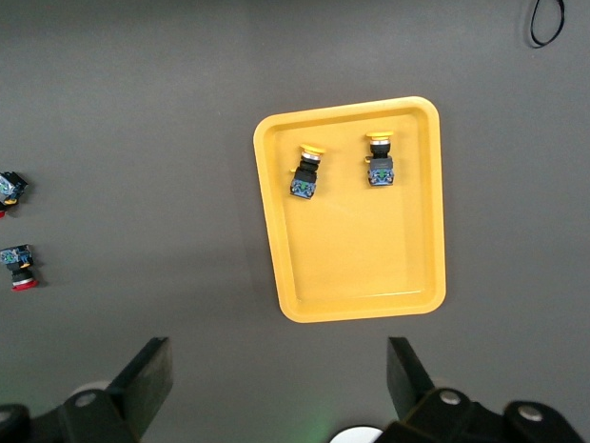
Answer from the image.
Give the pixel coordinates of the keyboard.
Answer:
No keyboard in view.
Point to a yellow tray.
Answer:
(370, 258)
